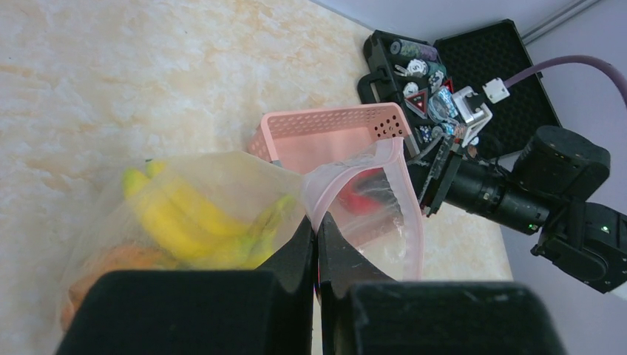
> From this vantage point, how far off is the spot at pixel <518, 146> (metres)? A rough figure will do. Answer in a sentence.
Seen from the camera, the spot at pixel <518, 146> lies at a depth of 0.74 metres.
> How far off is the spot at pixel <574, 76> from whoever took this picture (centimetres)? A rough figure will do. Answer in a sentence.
The spot at pixel <574, 76> sits 76 centimetres from the camera.
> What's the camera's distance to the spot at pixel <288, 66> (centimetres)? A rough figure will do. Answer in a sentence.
Seen from the camera, the spot at pixel <288, 66> lies at a depth of 58 centimetres.
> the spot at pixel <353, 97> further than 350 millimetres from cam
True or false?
True.
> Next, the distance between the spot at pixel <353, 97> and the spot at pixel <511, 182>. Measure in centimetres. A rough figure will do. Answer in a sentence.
distance from the spot at pixel <353, 97> to the spot at pixel <511, 182> is roughly 38 centimetres
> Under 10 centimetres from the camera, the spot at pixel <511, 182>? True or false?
False.
